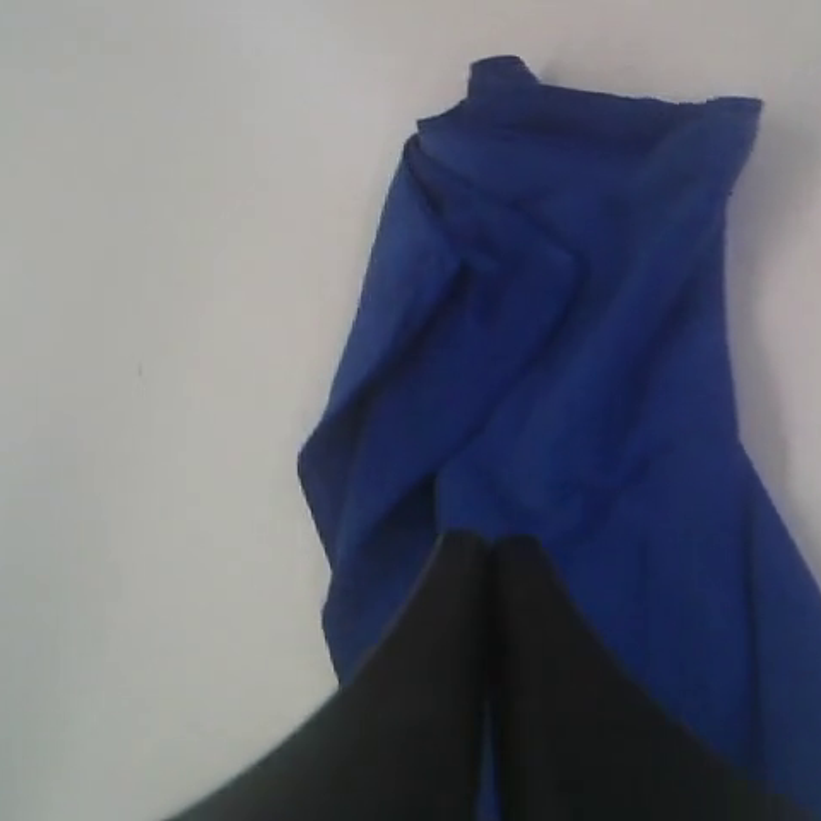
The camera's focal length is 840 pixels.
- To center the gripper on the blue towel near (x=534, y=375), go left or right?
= right
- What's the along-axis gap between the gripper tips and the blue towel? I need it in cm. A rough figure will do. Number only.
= 17
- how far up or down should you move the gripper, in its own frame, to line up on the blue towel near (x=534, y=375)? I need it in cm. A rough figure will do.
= down by 3
